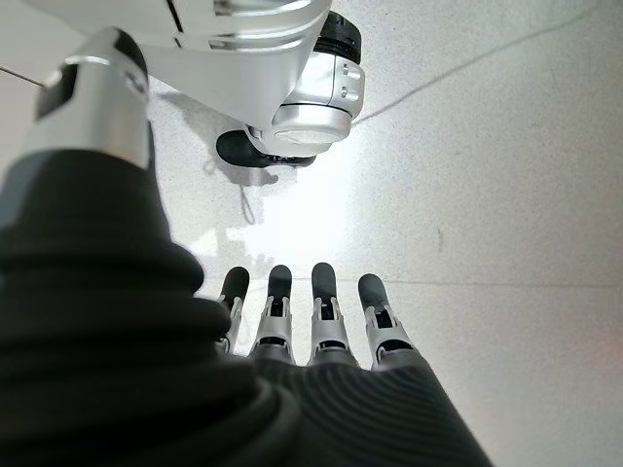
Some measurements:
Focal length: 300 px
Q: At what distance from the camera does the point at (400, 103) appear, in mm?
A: Around 611 millimetres
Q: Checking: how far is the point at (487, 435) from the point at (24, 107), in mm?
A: Around 1003 millimetres
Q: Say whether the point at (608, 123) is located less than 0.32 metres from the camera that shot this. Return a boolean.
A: False
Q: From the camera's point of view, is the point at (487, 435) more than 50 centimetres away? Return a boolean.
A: True
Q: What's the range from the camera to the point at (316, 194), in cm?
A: Around 61 centimetres
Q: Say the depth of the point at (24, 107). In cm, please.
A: Around 35 centimetres
